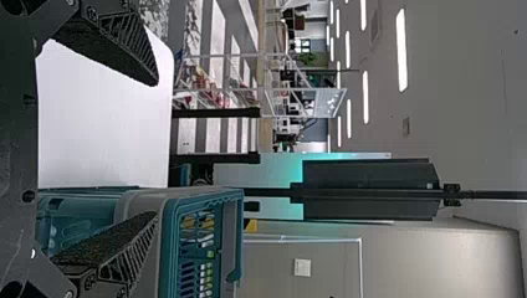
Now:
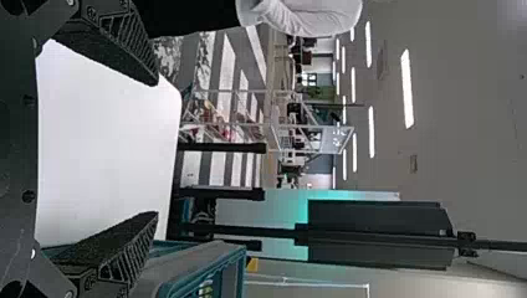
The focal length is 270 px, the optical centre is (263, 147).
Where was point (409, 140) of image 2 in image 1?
[402, 103]
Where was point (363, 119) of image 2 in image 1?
[357, 85]
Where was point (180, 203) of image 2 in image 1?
[178, 170]
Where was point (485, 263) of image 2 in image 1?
[469, 216]
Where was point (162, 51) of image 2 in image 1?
[149, 16]
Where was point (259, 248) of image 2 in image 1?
[256, 209]
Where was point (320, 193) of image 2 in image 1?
[314, 154]
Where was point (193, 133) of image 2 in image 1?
[186, 101]
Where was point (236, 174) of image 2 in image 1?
[232, 140]
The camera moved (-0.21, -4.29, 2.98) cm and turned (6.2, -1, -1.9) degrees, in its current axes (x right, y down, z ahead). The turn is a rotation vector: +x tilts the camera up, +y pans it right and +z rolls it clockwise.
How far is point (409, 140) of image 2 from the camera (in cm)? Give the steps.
Match in image 1: (402, 103)
Lens distortion: small
With the camera's turn undone = (402, 103) rotated by (-6.2, 1, 1.9) degrees = (407, 137)
Disparity in y = 137 - 140 = -3 px, too small to triangulate
Estimated depth ~ 403.4 cm
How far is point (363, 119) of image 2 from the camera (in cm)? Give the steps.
Match in image 1: (357, 85)
Lens distortion: small
With the camera's turn undone = (357, 85) rotated by (-6.2, 1, 1.9) degrees = (362, 118)
Disparity in x = 362 - 363 = -1 px, too small to triangulate
Estimated depth ~ 654.1 cm
